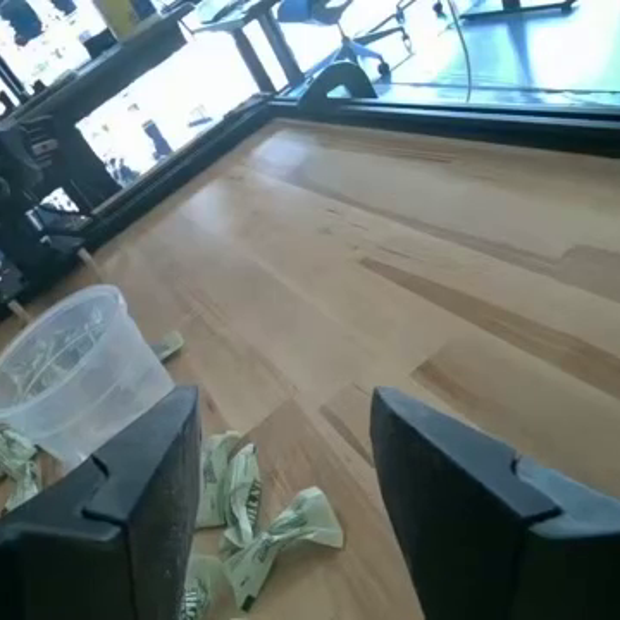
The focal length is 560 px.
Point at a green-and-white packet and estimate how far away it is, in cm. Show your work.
Location: (309, 524)
Endpoints: (230, 580), (333, 511)
Apparent size = sqrt((333 - 230)**2 + (580 - 511)**2) = 124 px
Real size ~ 5.5 cm
Distance from the camera = focal length * real size / apparent size = 560 * 5.5 / 124 = 24.8 cm
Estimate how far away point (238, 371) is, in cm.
36.8
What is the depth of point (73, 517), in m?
0.060
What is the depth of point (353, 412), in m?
0.288
